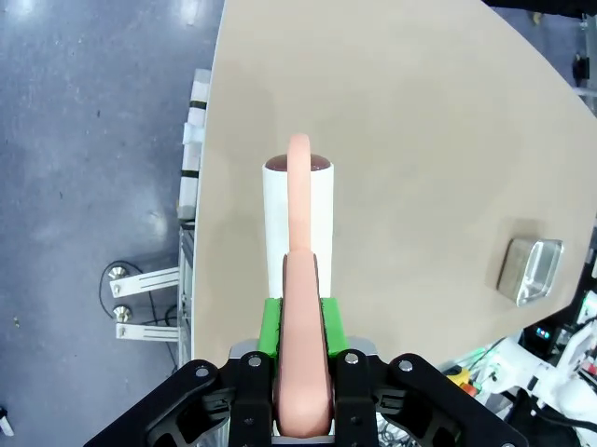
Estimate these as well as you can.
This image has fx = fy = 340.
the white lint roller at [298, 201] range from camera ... 175 millimetres.
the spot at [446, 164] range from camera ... 408 millimetres.
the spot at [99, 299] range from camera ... 1007 millimetres.
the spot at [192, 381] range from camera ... 101 millimetres.
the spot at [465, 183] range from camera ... 435 millimetres.
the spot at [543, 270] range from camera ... 595 millimetres.
